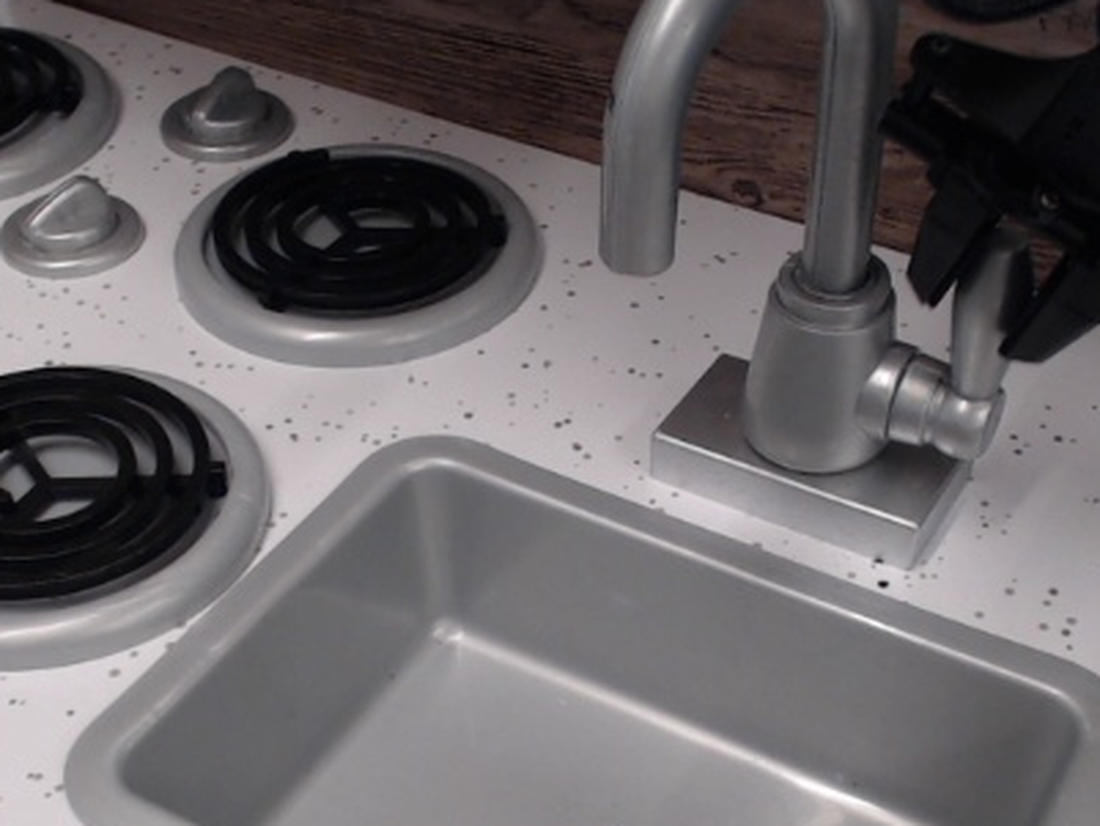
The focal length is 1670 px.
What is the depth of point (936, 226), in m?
0.433
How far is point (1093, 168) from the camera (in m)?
0.397
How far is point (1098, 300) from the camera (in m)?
0.423
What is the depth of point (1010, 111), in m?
0.408
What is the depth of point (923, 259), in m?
0.446
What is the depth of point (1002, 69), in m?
0.413
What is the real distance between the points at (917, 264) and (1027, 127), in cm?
5.2
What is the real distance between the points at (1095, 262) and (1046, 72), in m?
0.048
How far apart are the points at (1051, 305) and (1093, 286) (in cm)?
1.9
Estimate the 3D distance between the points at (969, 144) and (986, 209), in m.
0.017
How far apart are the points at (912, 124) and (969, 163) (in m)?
0.019
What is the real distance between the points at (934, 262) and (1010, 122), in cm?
4.7
